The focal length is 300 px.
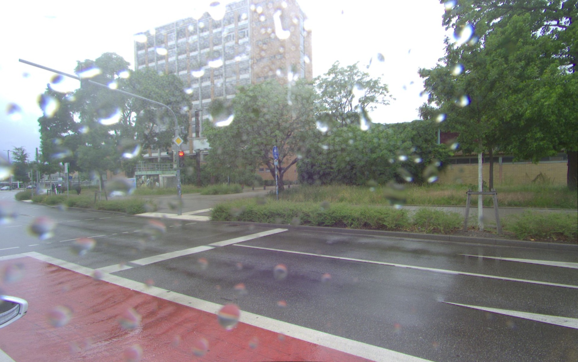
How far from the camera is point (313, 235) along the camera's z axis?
8.88 meters

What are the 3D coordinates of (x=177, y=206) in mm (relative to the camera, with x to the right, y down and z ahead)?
(-7145, 1226, 18858)

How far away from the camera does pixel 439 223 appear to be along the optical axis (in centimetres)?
861

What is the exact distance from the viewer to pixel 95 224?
1198cm

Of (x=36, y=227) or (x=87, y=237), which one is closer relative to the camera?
(x=87, y=237)

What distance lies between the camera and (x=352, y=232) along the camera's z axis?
29.8 ft

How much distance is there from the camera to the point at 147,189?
34376 millimetres

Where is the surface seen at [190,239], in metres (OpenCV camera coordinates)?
(-2.77, 1.43, 8.28)

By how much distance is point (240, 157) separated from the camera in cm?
2513

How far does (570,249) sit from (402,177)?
63.3ft

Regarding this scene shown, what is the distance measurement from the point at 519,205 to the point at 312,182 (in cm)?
1902

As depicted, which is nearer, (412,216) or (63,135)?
(412,216)

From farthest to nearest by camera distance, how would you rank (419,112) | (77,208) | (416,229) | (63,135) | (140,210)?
(63,135) → (77,208) → (140,210) → (416,229) → (419,112)

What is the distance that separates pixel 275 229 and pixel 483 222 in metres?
6.34

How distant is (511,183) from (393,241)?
19.4m

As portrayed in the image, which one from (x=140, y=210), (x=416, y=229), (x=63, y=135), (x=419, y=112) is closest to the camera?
(x=419, y=112)

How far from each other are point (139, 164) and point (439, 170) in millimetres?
37244

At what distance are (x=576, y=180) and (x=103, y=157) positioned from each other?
28.8 metres

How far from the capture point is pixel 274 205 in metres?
11.3

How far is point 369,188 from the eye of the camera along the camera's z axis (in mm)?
20543

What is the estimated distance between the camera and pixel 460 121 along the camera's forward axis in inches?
320

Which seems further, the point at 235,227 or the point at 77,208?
the point at 77,208

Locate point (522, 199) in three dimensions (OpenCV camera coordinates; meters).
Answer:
(10.37, 0.54, 13.13)
